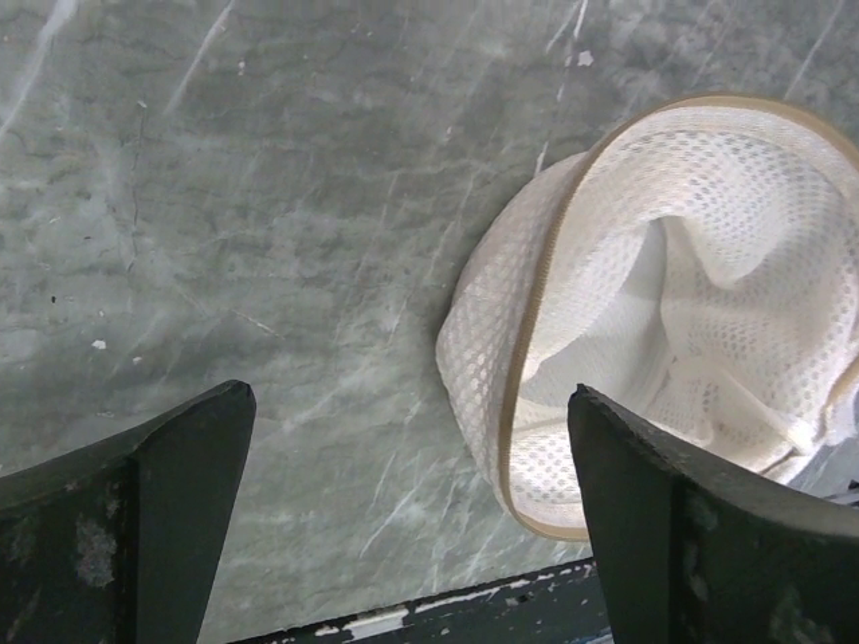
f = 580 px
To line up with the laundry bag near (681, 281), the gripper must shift right.
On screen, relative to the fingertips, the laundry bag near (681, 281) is higher.
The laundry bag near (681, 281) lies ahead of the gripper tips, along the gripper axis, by 4.9 inches.
